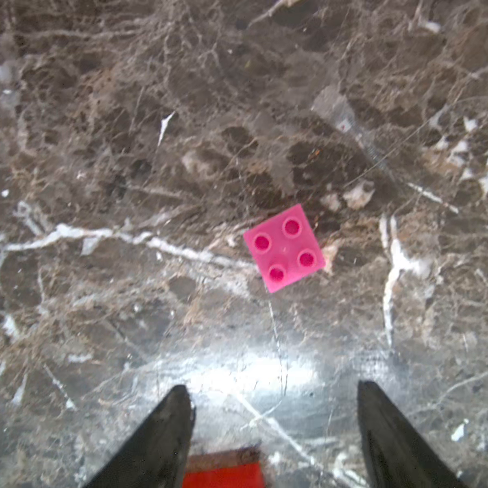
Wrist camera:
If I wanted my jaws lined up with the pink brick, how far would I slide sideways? 0.4 centimetres to the right.
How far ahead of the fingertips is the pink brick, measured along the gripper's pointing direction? 5.7 centimetres.
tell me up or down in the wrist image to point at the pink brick Up.
